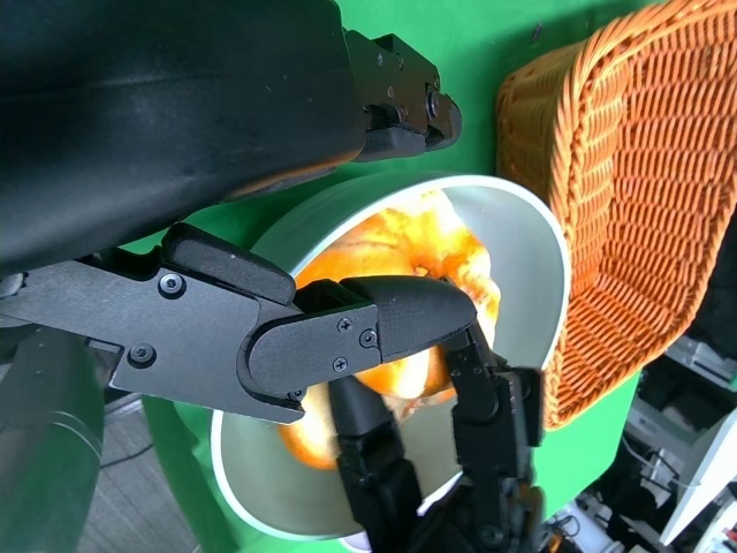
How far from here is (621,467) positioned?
2877 millimetres

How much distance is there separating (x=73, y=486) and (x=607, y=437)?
2.227 ft

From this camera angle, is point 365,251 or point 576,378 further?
point 576,378

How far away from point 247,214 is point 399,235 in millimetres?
84

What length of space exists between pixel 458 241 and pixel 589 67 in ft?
0.311

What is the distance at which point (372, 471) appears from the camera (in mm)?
211

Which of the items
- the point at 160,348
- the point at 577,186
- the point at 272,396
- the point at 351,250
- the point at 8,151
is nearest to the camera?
the point at 8,151

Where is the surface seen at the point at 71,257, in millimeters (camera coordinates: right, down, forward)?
(-44, -3, 64)

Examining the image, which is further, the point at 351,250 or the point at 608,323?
the point at 608,323

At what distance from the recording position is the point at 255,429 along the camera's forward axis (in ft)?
0.738

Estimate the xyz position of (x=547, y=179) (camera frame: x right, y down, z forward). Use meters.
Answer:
(0.090, -0.052, 0.238)

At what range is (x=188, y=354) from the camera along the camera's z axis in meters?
0.088

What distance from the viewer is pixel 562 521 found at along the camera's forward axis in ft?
7.945

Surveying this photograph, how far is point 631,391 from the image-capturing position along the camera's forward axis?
640mm

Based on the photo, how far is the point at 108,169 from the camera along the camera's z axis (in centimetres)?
5.8

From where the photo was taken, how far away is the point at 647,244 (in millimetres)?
385

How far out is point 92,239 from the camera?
0.062m

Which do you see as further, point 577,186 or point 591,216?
point 591,216

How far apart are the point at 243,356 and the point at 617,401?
25.93 inches

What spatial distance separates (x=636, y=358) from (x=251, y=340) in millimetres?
389

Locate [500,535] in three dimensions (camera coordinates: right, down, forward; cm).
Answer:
(5.2, 10.8, 18.7)

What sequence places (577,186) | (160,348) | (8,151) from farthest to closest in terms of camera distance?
(577,186) > (160,348) > (8,151)

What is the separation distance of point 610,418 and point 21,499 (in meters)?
0.679
